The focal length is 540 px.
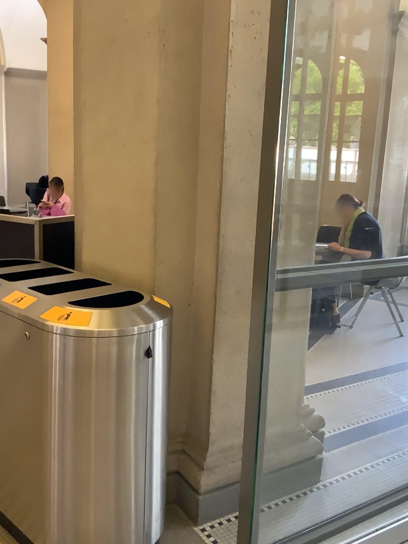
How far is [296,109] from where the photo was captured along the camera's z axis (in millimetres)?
2286

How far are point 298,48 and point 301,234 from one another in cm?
80

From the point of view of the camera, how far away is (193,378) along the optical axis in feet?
8.01

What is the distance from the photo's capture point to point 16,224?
2909 millimetres

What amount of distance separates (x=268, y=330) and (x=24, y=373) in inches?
34.7

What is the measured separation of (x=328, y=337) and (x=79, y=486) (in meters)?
3.34

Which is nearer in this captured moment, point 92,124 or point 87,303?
point 87,303

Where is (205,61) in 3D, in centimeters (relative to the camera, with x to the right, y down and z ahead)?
(1, -85, 215)

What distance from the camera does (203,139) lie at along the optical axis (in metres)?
2.22

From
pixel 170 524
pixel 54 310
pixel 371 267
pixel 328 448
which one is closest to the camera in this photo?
pixel 54 310

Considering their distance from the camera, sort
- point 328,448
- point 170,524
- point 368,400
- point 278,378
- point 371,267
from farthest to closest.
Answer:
point 368,400 → point 328,448 → point 278,378 → point 170,524 → point 371,267

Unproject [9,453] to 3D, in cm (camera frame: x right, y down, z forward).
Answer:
(-75, 70, 210)

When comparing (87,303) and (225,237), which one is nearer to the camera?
(87,303)

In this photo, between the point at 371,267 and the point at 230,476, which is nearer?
the point at 371,267

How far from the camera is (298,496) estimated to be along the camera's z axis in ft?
8.40

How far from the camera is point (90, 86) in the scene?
2428mm

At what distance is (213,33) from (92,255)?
1148 millimetres

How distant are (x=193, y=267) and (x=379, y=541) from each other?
135cm

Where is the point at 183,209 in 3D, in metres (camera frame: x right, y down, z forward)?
(-0.09, -0.27, 2.31)

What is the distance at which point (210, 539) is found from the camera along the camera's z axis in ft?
7.32

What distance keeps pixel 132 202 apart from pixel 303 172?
0.77 m

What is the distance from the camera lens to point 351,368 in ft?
13.6

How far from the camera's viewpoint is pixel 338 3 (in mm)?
2283
